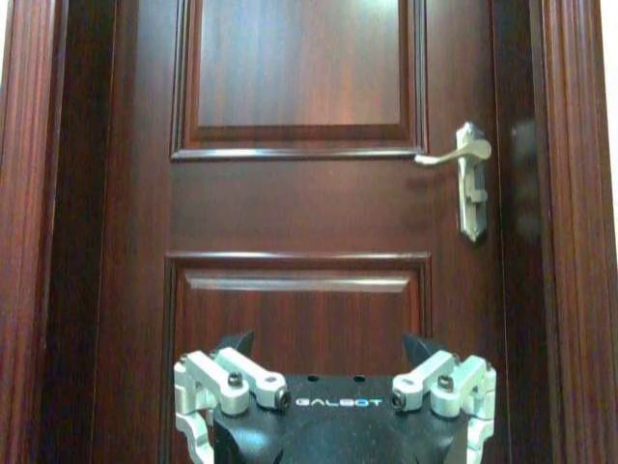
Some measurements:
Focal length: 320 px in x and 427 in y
1. Tell me the distance from the viewpoint to the surface at x=551, y=419. Answer in centimeters. Just the number.
40.4
2. Which is further off, the surface at x=595, y=180 or the surface at x=295, y=118?
surface at x=295, y=118
3. In this picture, how far from the camera is the surface at x=387, y=279 (centimeters)? Just the number.
52.9
